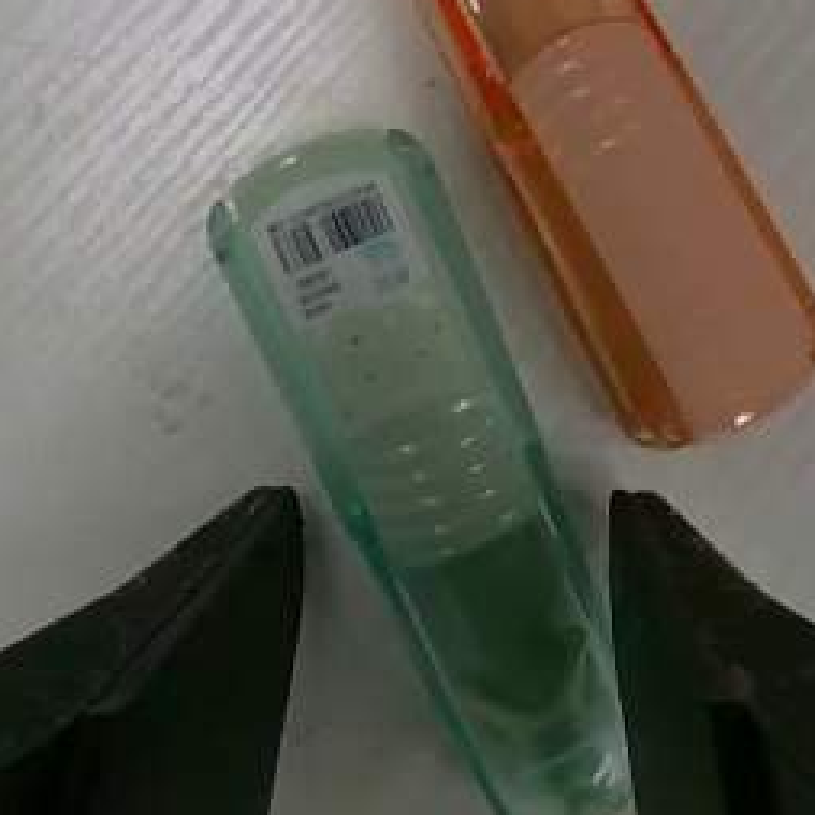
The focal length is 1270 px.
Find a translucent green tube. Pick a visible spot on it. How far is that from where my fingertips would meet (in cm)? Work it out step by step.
Where the fingertips would meet: at (445, 516), depth ≈ 14.9 cm
Translucent green tube: at (339, 246), depth ≈ 13.9 cm
Forward = object depth − fingertip depth = 13.9 − 14.9 = -1.0 cm
Right of the fingertips ≈ -1.1 cm
Down from the fingertips ≈ -3.1 cm
Straight-line distance = √(forward² + right² + down²) = √((-1.0)² + (-1.1)² + (-3.1)²) = 3.4 cm
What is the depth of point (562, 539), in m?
0.15
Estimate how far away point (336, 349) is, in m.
0.14
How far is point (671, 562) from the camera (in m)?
0.12
